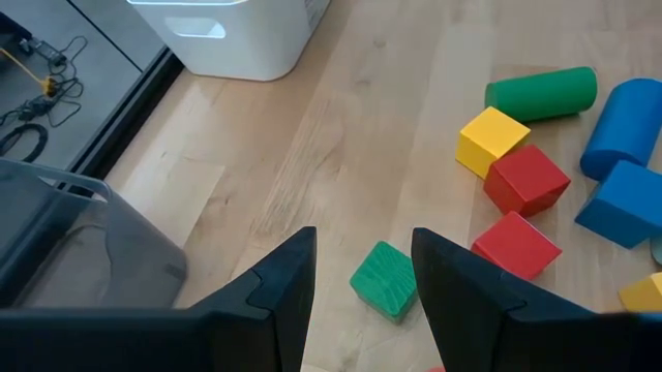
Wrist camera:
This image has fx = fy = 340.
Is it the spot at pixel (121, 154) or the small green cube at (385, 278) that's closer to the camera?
the small green cube at (385, 278)
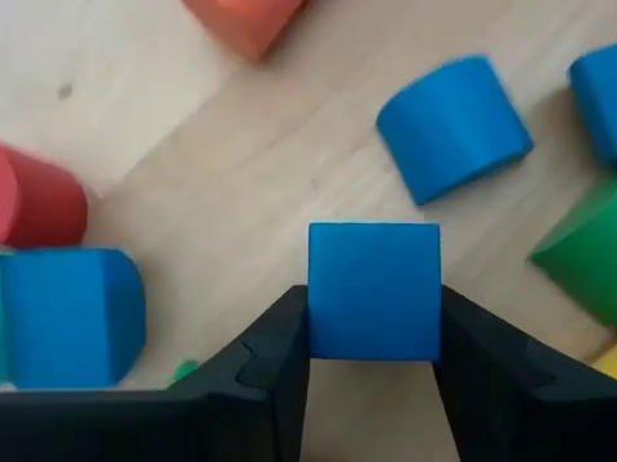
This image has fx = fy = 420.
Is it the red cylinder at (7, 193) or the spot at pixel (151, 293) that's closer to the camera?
the red cylinder at (7, 193)
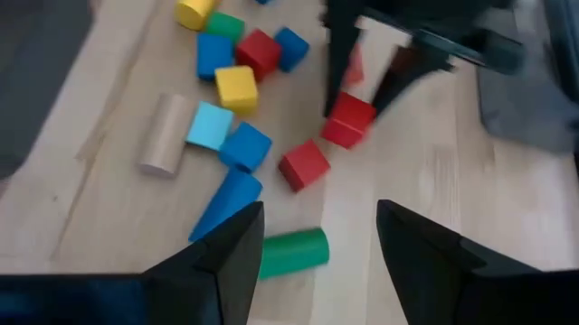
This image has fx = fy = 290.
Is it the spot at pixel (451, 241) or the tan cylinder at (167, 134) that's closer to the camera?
the spot at pixel (451, 241)
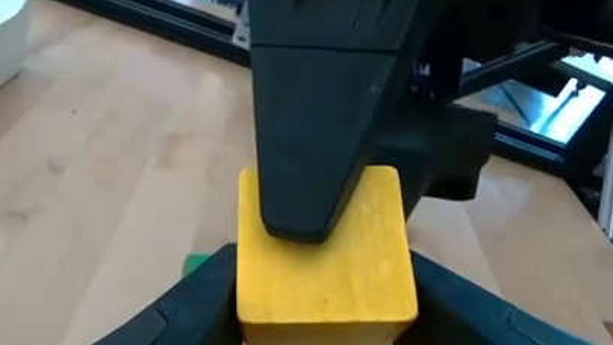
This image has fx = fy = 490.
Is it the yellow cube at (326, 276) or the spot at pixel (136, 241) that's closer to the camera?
the yellow cube at (326, 276)
